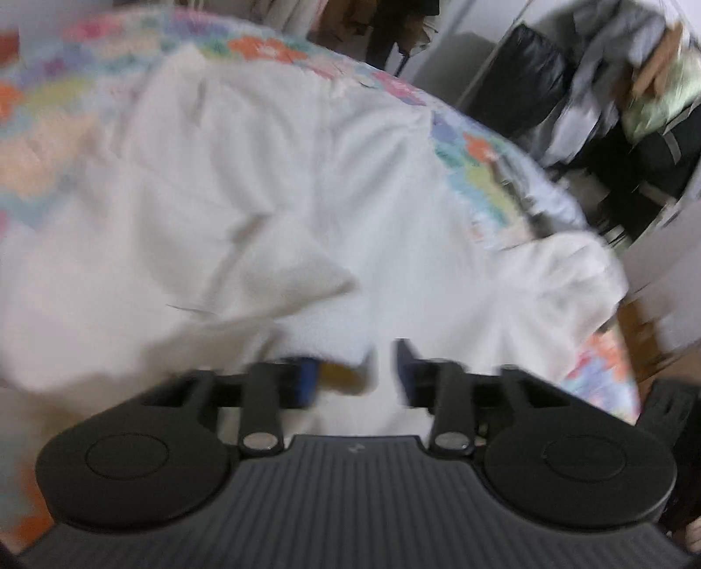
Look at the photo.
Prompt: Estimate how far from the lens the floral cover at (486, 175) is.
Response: 62.0 cm.

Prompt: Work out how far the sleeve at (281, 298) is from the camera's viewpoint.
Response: 23.6 cm.

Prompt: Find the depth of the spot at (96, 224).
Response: 19.7 cm.

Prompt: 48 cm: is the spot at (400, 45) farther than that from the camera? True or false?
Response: True.

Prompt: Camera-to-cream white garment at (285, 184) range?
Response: 32.4 cm.

